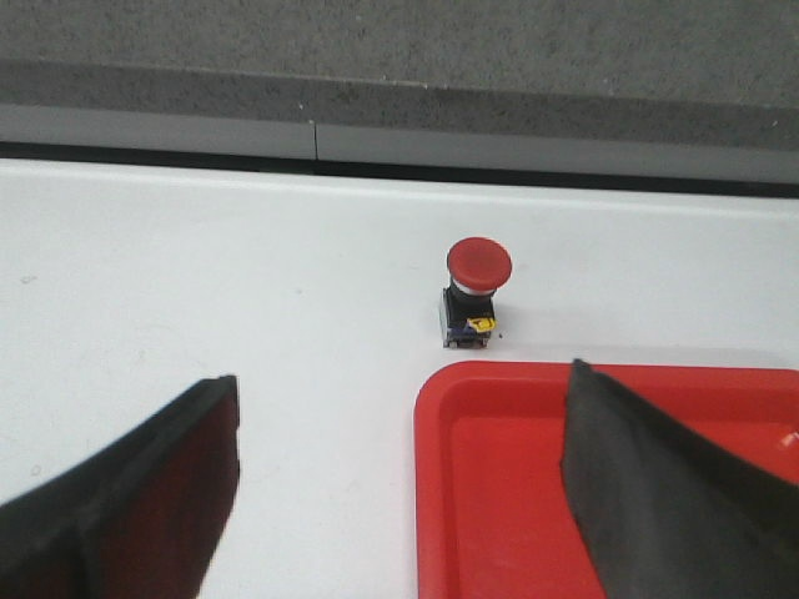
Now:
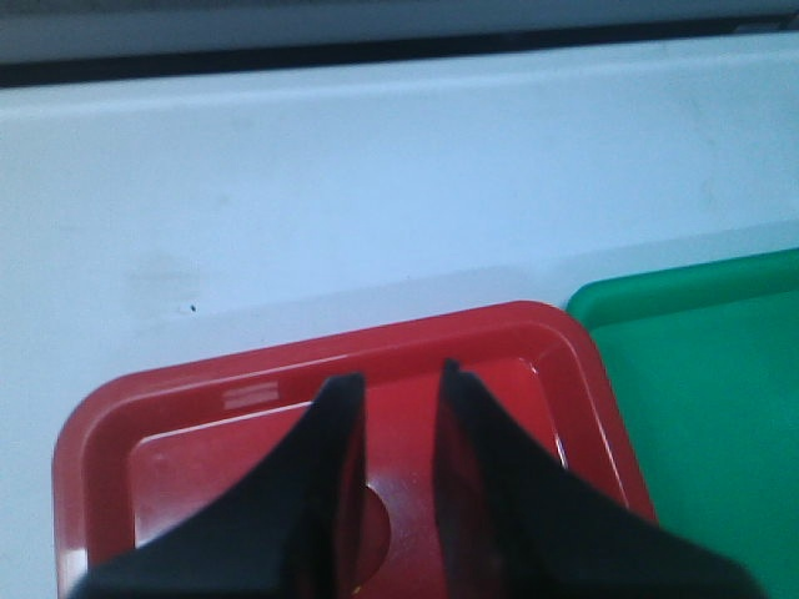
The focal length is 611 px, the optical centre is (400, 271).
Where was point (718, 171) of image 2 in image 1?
out of view
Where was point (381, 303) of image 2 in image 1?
[652, 363]
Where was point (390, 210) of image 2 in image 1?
[657, 294]
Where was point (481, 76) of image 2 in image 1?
[731, 209]
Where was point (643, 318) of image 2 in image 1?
out of view
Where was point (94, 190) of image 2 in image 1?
[433, 245]
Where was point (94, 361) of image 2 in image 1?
[429, 359]
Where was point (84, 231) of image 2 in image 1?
[425, 271]
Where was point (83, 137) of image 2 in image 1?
[428, 211]
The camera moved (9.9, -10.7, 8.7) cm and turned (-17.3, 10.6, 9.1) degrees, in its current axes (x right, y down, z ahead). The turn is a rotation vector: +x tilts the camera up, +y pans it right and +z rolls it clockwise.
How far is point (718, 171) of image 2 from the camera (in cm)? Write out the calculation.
Same point in image 1: out of view, so can't triangulate
Depth ≈ 41.6 cm
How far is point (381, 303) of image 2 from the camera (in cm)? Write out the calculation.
Same point in image 1: (652, 363)
Lens distortion: small
Without the rotation = (652, 363) rotated by (17.3, -10.6, -9.1) degrees = (525, 147)
Disparity in y = 147 - 303 = -156 px
Pixels from centre = 147 - 271 = -124 px
Depth = (focal length * move down - pixels from centre * move ahead) / disparity = (611 * (-10.7) - (-124) * 8.7) / (-156) = (-6537.7 - (-1078.8)) / (-156) = -5458.9 / (-156) = 35.0 cm
